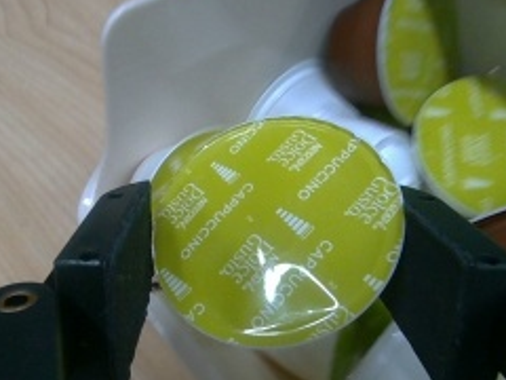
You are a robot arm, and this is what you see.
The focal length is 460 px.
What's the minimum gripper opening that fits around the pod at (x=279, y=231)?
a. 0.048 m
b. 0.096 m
a
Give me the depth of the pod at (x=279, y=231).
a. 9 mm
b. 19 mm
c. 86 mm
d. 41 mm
c
